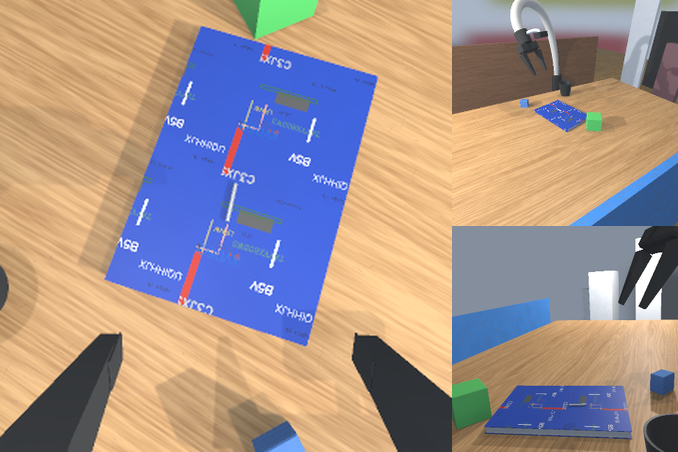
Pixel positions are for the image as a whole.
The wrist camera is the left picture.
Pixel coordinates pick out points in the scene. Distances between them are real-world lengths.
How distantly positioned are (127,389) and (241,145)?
216 millimetres

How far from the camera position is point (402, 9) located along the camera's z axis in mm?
407

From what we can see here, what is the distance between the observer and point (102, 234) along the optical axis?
352mm

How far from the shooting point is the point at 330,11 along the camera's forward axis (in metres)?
0.405

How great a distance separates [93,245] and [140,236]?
0.044 metres

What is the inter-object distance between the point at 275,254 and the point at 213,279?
2.13 inches

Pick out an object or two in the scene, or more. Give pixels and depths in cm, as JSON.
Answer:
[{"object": "book", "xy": [277, 169], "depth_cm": 35.5}]

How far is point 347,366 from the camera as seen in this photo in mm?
335

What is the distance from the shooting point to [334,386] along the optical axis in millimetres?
332

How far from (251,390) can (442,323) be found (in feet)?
0.533

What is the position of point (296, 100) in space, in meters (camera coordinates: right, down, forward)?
(0.061, -0.109, 0.369)

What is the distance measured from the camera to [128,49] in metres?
0.391

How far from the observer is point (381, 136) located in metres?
0.378

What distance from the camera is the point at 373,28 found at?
1.318 ft

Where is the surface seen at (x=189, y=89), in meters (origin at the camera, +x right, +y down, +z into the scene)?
(-0.032, -0.120, 0.369)
